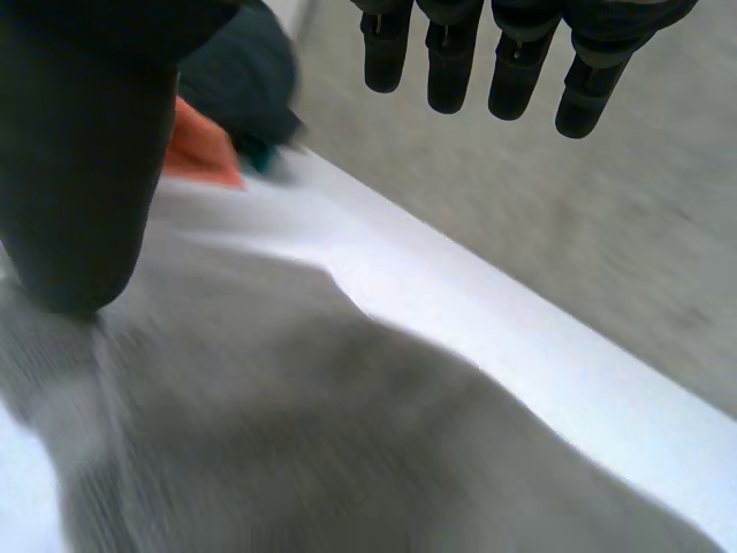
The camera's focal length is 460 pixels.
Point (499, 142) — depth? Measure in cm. ~63.2 centimeters
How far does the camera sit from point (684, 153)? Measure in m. ~0.494 meters
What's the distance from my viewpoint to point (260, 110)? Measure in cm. ~48.9 centimeters
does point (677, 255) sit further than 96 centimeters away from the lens no
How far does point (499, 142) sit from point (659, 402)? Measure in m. ~0.377 meters
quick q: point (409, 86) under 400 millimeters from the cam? no
